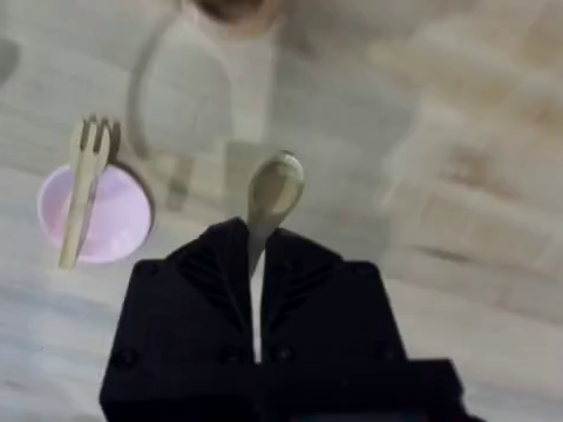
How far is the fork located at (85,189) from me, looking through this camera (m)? 0.288 m
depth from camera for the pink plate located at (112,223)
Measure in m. 0.312 m
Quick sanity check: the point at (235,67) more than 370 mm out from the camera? no
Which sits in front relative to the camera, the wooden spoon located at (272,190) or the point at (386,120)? the wooden spoon located at (272,190)
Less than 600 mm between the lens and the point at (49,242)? yes
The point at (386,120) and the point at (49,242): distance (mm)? 267 mm
